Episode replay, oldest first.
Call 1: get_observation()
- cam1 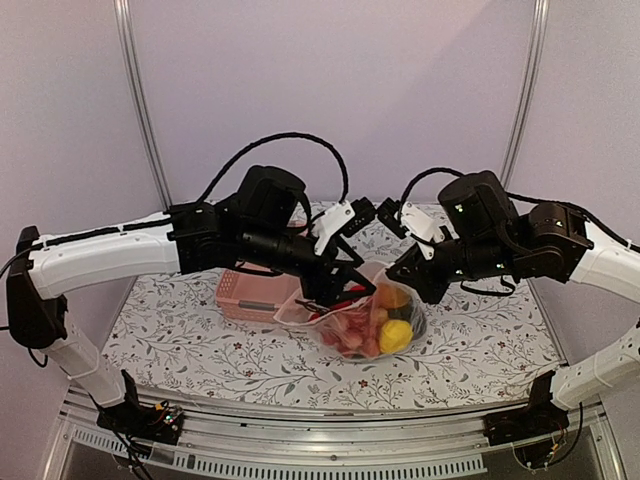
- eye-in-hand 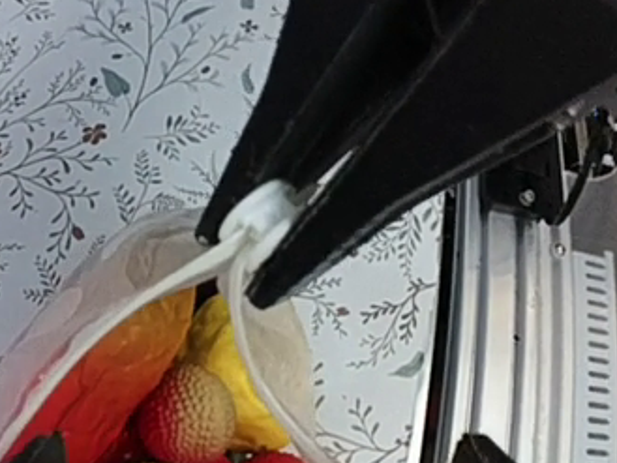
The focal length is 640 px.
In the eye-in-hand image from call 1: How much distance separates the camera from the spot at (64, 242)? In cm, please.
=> 38.9 centimeters
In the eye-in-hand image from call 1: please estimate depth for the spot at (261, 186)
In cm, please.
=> 10.5 centimeters
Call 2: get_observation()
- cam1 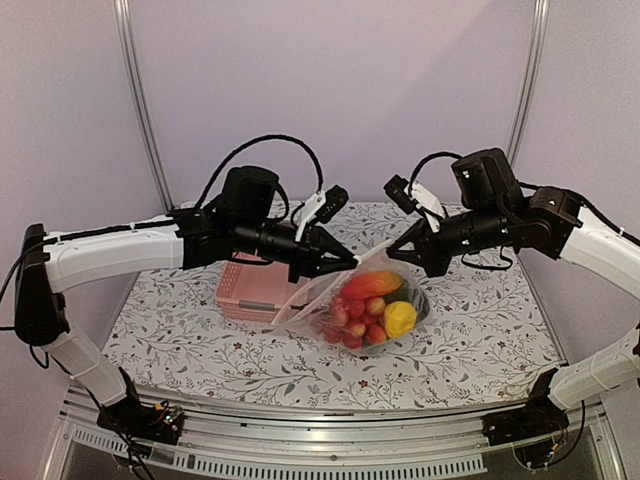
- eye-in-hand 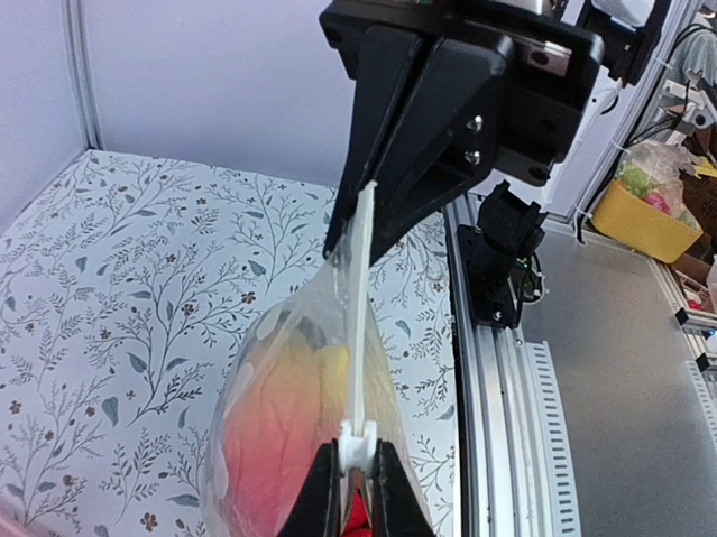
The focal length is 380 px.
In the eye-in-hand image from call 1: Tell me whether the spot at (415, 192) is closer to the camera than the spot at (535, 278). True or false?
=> True
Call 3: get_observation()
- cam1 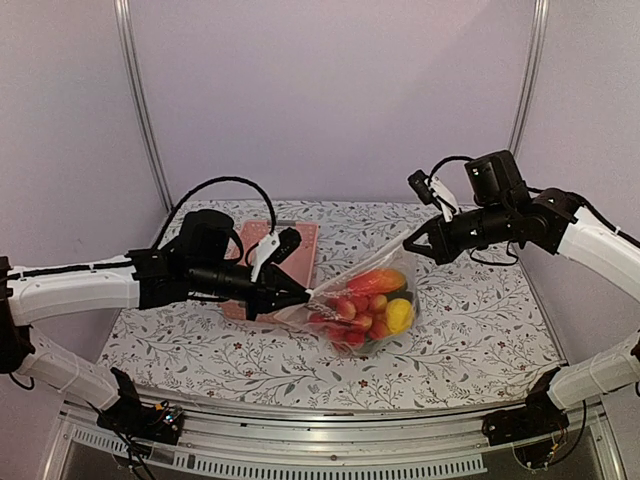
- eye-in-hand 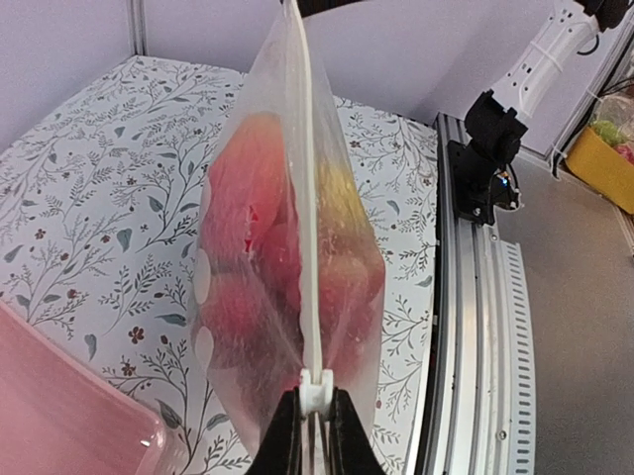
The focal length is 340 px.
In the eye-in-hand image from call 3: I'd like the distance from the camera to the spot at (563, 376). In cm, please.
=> 31.8 centimeters
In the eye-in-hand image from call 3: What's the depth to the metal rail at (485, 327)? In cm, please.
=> 35.1 centimeters
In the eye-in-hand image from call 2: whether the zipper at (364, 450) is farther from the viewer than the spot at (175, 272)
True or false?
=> False
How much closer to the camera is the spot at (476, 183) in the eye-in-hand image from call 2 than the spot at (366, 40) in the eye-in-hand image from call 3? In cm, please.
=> 44.1 centimeters
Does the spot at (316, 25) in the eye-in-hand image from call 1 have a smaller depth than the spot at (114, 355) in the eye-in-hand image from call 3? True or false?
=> True
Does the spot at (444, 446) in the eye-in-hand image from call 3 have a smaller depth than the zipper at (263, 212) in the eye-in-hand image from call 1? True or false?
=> False
